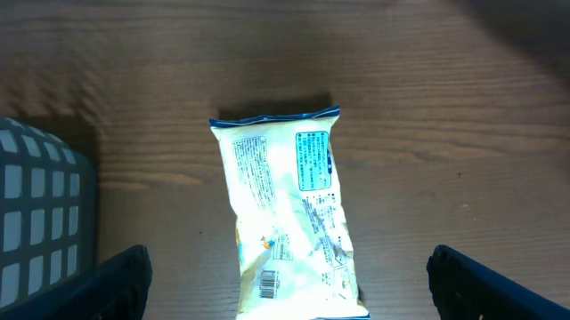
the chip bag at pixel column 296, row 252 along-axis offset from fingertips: 13.8 cm
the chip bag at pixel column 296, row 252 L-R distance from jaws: Right: 0.9 cm
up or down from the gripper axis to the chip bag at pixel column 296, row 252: Down
